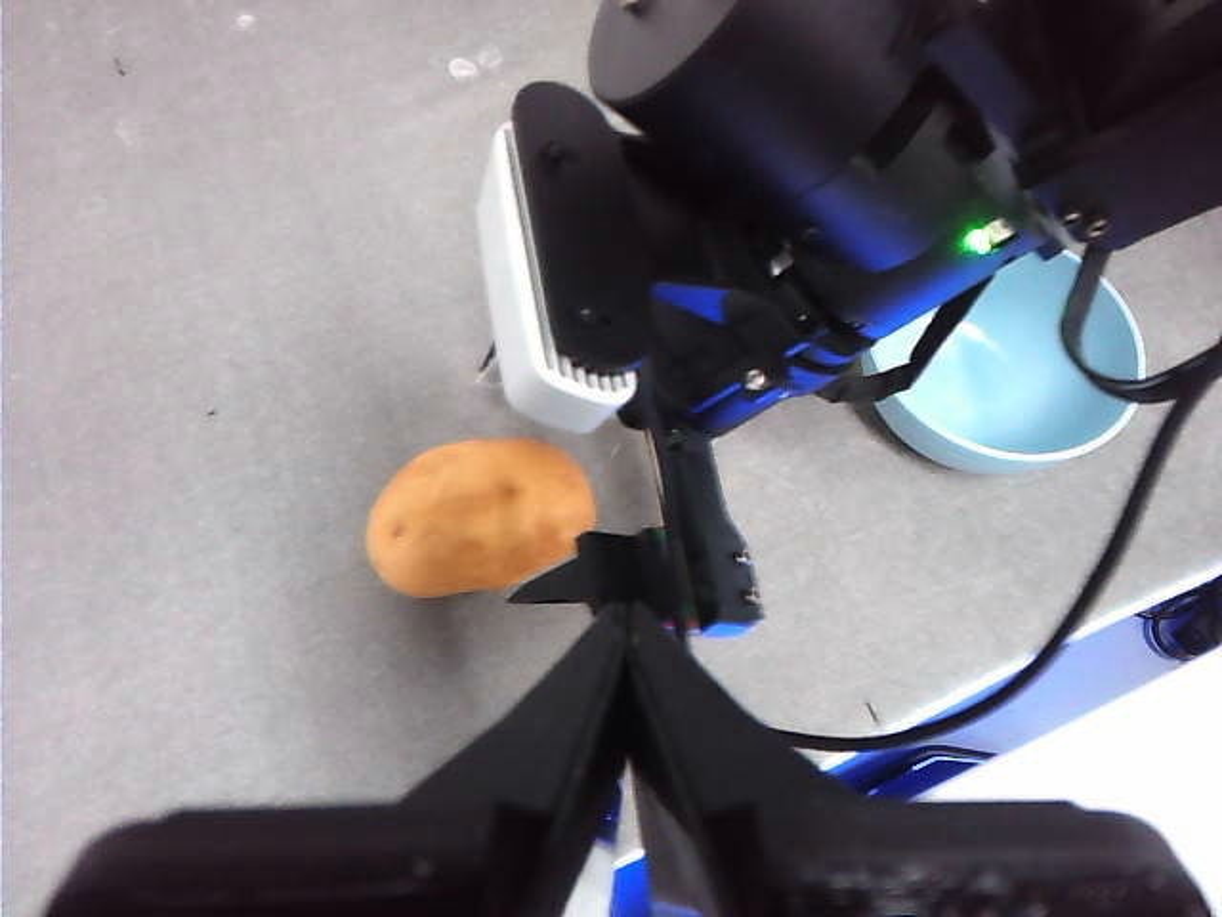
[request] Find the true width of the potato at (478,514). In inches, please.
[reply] 2.3 inches
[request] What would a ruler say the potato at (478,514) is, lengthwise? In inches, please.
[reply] 3.5 inches
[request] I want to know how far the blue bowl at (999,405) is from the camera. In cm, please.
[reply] 42.3 centimeters
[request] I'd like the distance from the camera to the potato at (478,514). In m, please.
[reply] 0.333 meters
